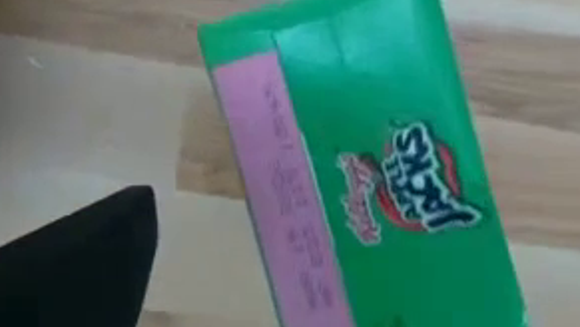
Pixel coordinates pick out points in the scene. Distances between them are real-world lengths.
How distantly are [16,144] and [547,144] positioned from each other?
0.615 ft

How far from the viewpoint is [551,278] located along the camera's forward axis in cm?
24.0

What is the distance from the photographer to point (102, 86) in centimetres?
22.5

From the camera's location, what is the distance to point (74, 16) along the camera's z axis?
0.721 ft

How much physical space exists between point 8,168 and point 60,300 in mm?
164

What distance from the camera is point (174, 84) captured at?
0.225 metres

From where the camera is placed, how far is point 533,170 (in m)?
0.231

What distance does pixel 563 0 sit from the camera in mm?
219

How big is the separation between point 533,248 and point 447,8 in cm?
9.4

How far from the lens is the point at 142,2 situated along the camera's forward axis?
8.62 inches

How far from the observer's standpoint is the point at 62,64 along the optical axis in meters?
0.223

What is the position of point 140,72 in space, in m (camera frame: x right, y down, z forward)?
(-0.051, -0.032, 0.224)

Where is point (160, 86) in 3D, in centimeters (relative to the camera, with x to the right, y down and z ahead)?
(-4.4, -2.7, 22.5)

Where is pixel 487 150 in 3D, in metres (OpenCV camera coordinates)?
(0.071, -0.005, 0.230)

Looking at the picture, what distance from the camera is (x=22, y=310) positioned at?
7.4 cm

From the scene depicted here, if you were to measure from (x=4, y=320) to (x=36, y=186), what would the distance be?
17.0cm
